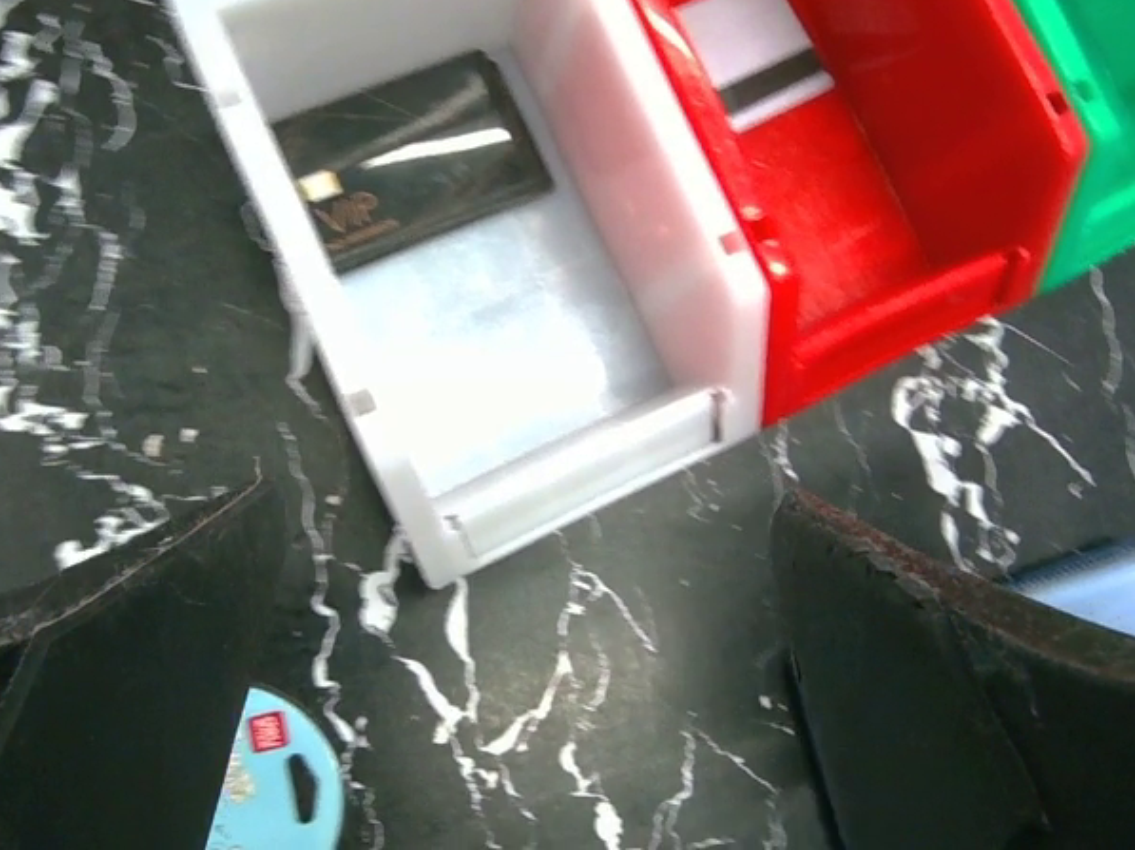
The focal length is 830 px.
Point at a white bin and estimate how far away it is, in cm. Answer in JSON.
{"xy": [540, 350], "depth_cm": 29.9}
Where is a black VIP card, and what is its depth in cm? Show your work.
Pixel: (411, 156)
Endpoints: (385, 84), (442, 231)
Size in pixels = √((442 − 385)² + (231 − 84)²) = 158 px
Actual size ≈ 5.7 cm
Depth = focal length × actual size / size in pixels = 830 × 5.7 / 158 = 29.9 cm
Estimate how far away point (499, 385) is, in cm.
29.5
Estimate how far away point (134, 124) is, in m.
0.288
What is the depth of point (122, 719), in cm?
9.2
